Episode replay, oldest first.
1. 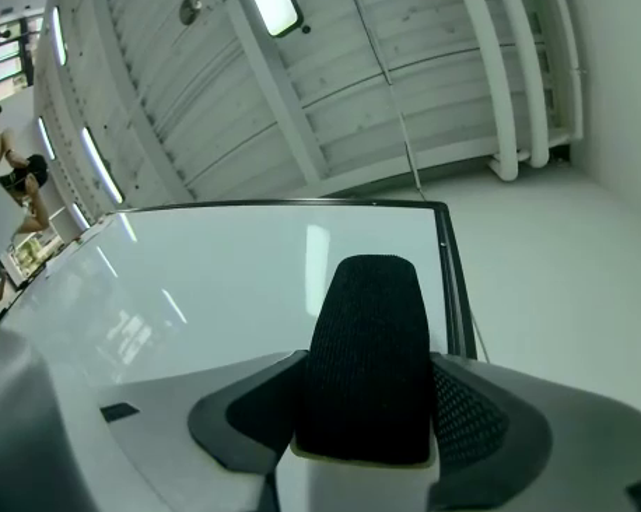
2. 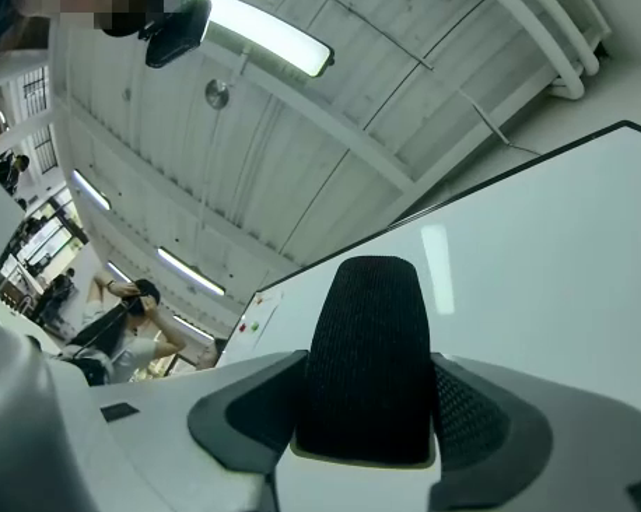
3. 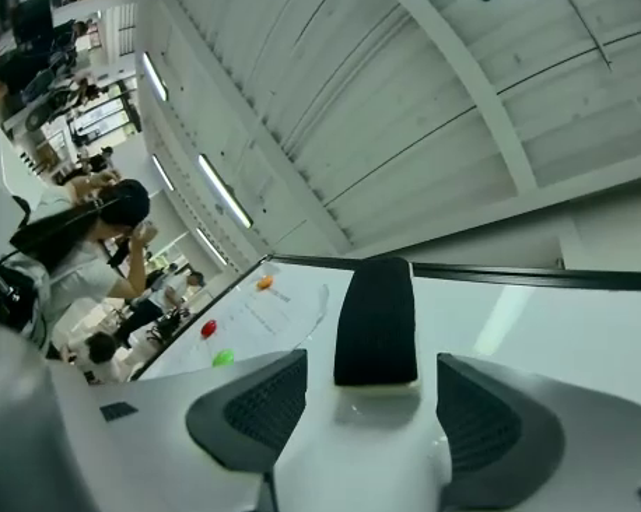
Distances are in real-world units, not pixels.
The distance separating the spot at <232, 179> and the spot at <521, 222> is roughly 137.5 inches.
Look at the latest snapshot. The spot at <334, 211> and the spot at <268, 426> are 83.4 inches apart.
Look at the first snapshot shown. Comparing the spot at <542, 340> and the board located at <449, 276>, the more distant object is the spot at <542, 340>.
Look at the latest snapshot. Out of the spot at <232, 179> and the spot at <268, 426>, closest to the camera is the spot at <268, 426>.
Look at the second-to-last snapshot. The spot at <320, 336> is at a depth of 4.3 inches.
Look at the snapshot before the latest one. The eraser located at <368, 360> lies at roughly 3.8 inches from the camera.
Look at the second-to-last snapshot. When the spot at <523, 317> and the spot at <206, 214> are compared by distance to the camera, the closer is the spot at <523, 317>.
